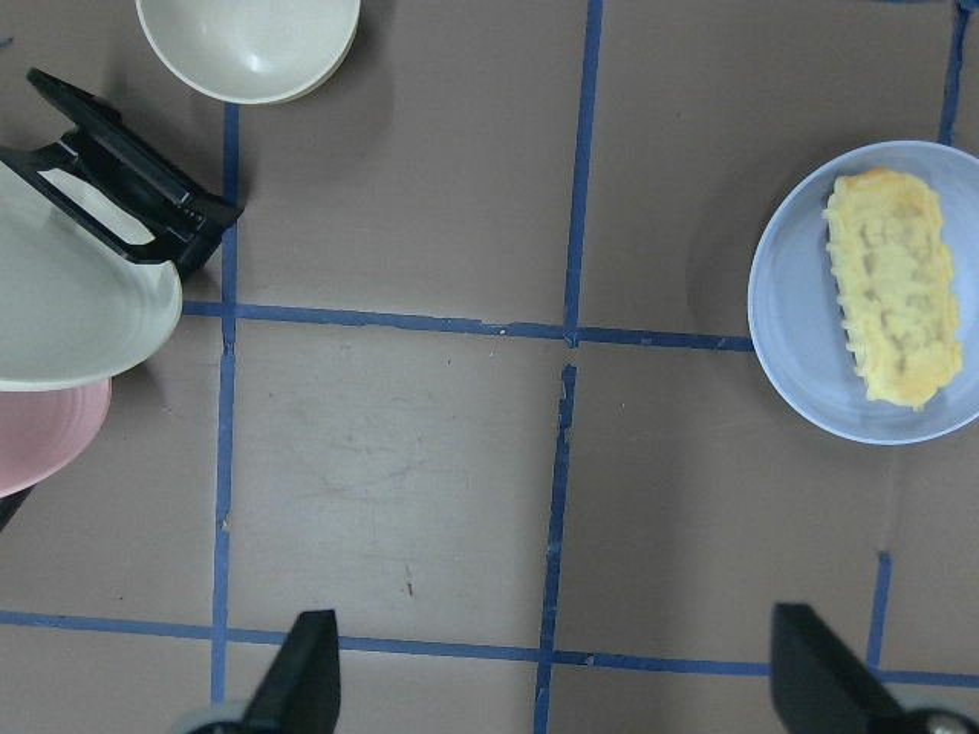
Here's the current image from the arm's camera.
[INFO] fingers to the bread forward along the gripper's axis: 294 mm
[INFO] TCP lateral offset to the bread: 231 mm right
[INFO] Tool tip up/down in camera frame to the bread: up
